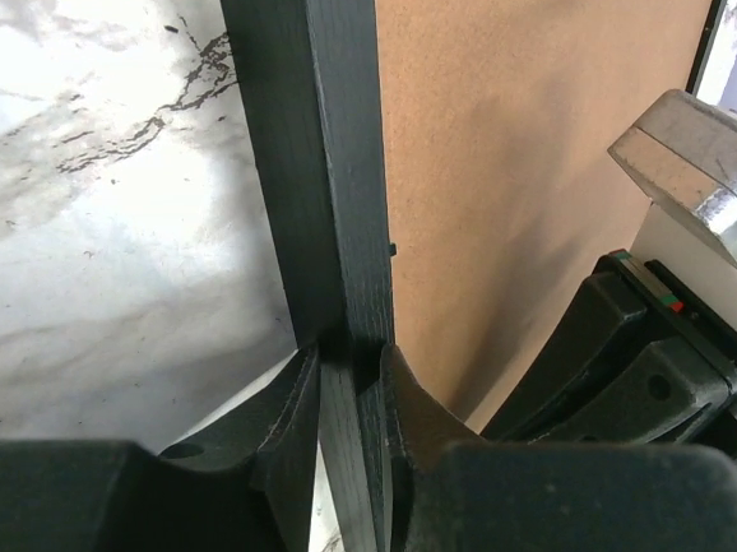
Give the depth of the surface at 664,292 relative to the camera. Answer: Depth: 165 millimeters.
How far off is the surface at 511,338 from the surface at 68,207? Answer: Close to 227 millimeters.
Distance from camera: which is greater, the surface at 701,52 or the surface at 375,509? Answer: Looks like the surface at 701,52.
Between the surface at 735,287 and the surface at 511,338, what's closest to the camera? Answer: The surface at 735,287 is nearer.
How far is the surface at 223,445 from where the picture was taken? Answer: 75 millimeters from the camera.
